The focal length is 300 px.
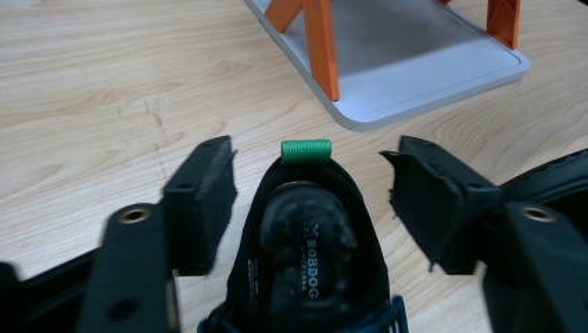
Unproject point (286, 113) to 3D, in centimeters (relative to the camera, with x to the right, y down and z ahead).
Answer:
(-0.7, -4.6, 25.6)

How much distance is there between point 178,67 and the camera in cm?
27.6

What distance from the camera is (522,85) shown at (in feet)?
1.050

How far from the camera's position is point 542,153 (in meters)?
0.263

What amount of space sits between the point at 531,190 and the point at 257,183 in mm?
159

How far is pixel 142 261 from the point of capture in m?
0.057

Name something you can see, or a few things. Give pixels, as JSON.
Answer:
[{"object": "black shoe", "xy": [305, 255]}]

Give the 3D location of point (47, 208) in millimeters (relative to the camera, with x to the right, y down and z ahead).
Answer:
(-153, 26, 186)

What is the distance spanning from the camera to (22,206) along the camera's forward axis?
18.5cm

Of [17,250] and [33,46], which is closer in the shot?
[17,250]

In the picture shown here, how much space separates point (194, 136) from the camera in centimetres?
23.1

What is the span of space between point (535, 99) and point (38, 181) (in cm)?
44.1

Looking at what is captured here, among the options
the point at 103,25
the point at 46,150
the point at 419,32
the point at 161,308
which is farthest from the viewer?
the point at 419,32

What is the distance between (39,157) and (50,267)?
0.274ft

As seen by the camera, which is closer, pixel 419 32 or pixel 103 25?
pixel 103 25

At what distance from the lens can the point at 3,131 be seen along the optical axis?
8.48 inches

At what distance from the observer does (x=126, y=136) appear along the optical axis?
224 mm

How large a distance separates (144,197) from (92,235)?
0.036 m
